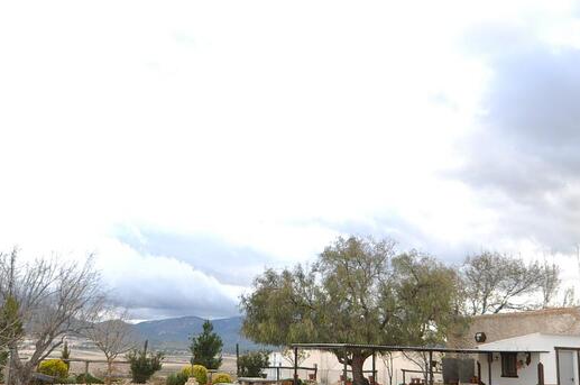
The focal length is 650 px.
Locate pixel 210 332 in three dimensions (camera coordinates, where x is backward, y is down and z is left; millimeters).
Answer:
(-37082, 8048, 4554)

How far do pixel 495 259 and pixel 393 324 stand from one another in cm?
2192

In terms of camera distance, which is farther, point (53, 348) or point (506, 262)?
point (506, 262)

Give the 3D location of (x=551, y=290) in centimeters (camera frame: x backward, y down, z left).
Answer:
(-4505, 677, -1804)

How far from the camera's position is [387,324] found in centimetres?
2504

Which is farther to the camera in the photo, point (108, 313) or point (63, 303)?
point (108, 313)

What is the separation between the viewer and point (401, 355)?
36.1m

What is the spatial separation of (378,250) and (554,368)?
305 inches

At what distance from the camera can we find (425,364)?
32891mm

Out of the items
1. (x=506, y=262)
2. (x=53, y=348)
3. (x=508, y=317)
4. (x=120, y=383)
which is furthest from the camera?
(x=506, y=262)

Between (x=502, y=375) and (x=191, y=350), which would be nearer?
(x=502, y=375)

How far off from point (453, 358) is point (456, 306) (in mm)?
2716

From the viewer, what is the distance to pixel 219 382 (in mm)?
31048

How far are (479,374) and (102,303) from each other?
22506 mm

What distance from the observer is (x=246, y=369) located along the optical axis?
32.8 meters

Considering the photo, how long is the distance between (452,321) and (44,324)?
1535 centimetres

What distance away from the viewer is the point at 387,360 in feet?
118

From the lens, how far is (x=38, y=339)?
74.7 ft

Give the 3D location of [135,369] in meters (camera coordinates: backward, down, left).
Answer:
(-32.99, 9.07, 7.90)

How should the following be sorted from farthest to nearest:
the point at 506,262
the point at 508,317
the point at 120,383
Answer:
the point at 506,262
the point at 120,383
the point at 508,317

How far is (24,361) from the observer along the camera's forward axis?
965 inches

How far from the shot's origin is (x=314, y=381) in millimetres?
36107

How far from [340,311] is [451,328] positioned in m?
4.37
